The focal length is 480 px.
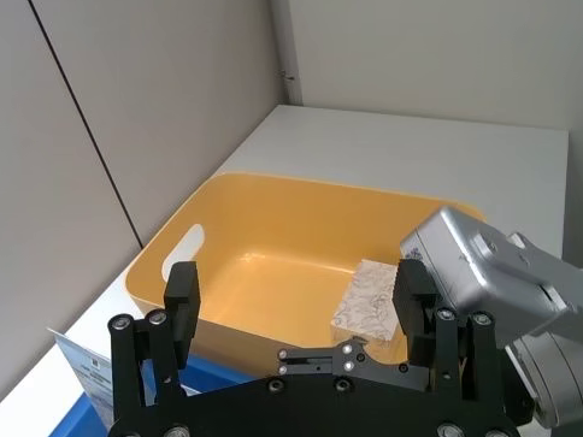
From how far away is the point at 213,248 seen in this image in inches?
22.51

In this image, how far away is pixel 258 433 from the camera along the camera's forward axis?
107 millimetres

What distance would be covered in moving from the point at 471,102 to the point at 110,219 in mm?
637

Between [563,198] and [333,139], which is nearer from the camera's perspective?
[563,198]

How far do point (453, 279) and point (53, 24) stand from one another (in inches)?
18.83

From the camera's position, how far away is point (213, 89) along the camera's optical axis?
76.7 centimetres

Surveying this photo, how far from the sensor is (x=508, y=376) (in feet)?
0.763

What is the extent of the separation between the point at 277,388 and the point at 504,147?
30.84 inches

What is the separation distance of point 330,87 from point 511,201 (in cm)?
41.7

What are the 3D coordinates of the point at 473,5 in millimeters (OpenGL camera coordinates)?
(285, 333, -743)

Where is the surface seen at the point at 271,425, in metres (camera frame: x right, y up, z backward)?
(-0.005, -0.048, -0.109)

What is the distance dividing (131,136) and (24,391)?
322 millimetres

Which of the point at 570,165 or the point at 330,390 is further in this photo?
the point at 570,165

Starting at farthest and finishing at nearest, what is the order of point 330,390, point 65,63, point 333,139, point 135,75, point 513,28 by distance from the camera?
point 333,139 → point 513,28 → point 135,75 → point 65,63 → point 330,390

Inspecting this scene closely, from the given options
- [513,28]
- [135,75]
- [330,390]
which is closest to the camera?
[330,390]

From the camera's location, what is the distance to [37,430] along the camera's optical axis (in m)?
0.443

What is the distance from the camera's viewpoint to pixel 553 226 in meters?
0.647

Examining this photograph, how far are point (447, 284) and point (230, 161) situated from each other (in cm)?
69.3

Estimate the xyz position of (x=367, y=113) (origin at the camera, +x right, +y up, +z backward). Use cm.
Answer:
(15.1, 20.8, -94.6)

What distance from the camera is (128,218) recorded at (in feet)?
2.083

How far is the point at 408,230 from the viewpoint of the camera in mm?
519

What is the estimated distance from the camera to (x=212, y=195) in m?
0.545

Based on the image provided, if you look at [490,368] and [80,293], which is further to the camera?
[80,293]
